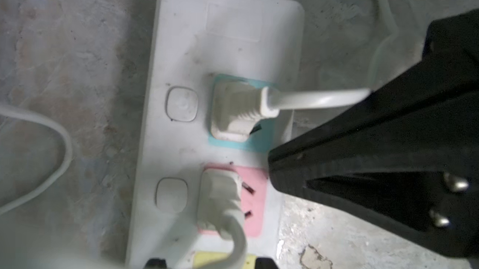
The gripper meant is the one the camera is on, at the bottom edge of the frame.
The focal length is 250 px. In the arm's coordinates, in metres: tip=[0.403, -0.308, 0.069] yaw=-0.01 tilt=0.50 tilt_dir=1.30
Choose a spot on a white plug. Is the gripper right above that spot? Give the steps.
White plug: at (220, 182)
Spot straight below the gripper: (202, 234)
Offset right in the image ≈ 0.007 m
Offset up in the image ≈ 0.026 m
Image right, in the arm's axes = (cos(yaw), sin(yaw)) = (cos(-0.01), sin(-0.01)) = (1.000, -0.010)
Image up, in the arm's axes = (-sin(yaw), cos(yaw)) = (0.010, 1.000)
Move = offset right × image right + offset up × image up = 0.007 × (1.000, -0.010) + 0.026 × (0.010, 1.000) = (0.007, 0.026) m
Goal = tip + move = (0.403, -0.308) + (0.007, 0.026) = (0.410, -0.282) m
Length of the move = √(0.007² + 0.026²) = 0.027 m
Lined up (within 0.02 m)? 0.027 ≥ 0.02, so no
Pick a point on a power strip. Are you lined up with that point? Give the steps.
Power strip: at (225, 30)
Spot straight below the gripper: (202, 234)
Offset right in the image ≈ 0.011 m
Offset up in the image ≈ 0.097 m
Image right, in the arm's axes = (cos(yaw), sin(yaw)) = (cos(-0.01), sin(-0.01)) = (1.000, -0.010)
Image up, in the arm's axes = (-sin(yaw), cos(yaw)) = (0.010, 1.000)
Move = offset right × image right + offset up × image up = 0.011 × (1.000, -0.010) + 0.097 × (0.010, 1.000) = (0.012, 0.097) m
Goal = tip + move = (0.403, -0.308) + (0.012, 0.097) = (0.415, -0.211) m
Length of the move = √(0.012² + 0.097²) = 0.098 m
Lined up (within 0.02 m)? 0.098 ≥ 0.02, so no
